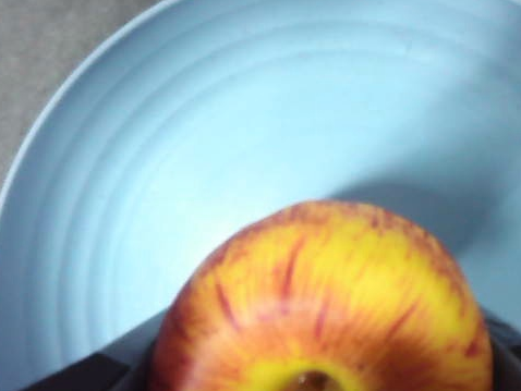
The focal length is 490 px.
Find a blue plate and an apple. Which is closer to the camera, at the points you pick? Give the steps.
Blue plate: pixel (401, 84), depth ≈ 14.3 cm
Apple: pixel (331, 318), depth ≈ 8.1 cm
Compare the depths: 8.1 < 14.3
Answer: apple
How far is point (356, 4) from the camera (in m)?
0.134
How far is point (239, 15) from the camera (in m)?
0.134
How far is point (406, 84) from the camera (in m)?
0.143
